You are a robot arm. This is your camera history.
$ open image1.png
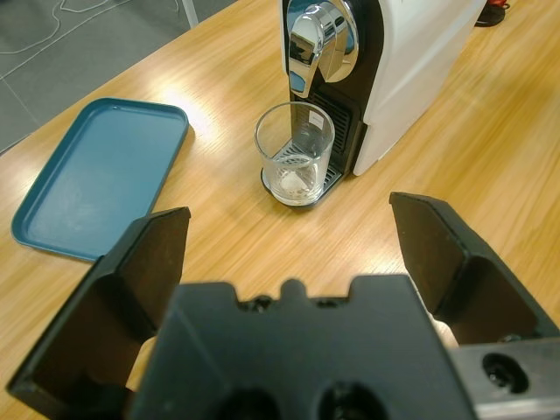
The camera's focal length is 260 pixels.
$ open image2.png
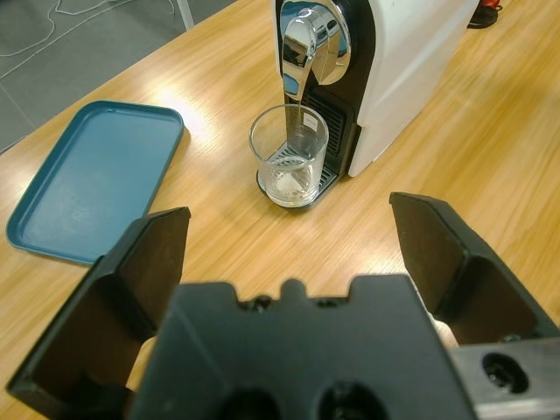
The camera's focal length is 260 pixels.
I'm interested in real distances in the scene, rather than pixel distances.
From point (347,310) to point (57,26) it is 103.1in.
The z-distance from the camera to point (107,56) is 59.8in.
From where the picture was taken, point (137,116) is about 15.3in away.
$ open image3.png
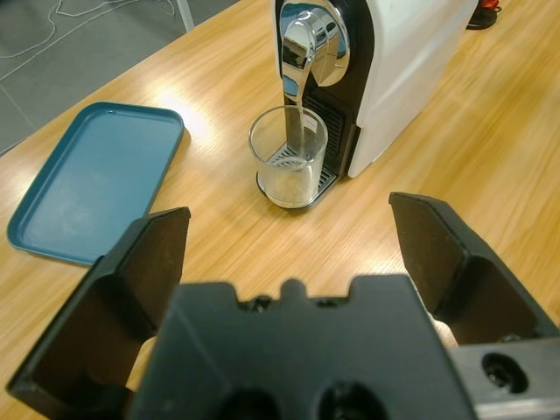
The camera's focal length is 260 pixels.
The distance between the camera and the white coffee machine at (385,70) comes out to 7.6in.
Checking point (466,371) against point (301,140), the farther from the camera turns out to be point (301,140).
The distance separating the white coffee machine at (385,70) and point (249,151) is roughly 8.4in.
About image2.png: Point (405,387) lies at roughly 1.6in from the camera.
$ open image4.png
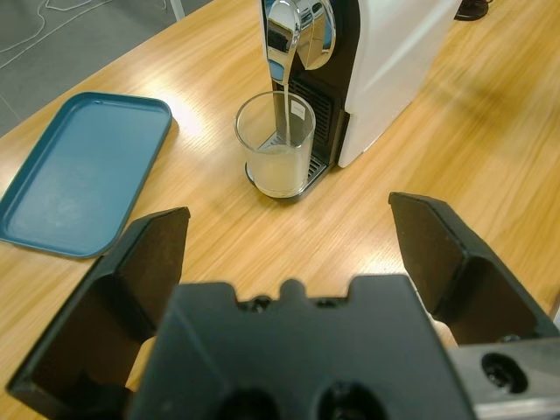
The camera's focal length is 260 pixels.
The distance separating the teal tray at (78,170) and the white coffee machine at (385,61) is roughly 15.1in.
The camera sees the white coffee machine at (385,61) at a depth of 8.5in.
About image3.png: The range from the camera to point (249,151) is 14.4in.
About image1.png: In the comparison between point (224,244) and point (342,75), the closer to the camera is point (342,75).
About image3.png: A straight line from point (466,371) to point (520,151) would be 17.4in long.
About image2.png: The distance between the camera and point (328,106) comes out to 9.4in.
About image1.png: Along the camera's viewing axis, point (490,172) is 13.1in out.
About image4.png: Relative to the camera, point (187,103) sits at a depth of 15.3in.
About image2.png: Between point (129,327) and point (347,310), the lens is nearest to point (347,310).
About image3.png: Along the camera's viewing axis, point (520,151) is 13.8in out.
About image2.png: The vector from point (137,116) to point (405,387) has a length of 18.3in.
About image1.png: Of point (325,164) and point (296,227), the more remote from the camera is point (296,227).
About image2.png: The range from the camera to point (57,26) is 65.6in.
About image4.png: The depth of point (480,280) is 2.7in.
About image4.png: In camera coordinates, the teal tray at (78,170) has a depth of 13.4in.
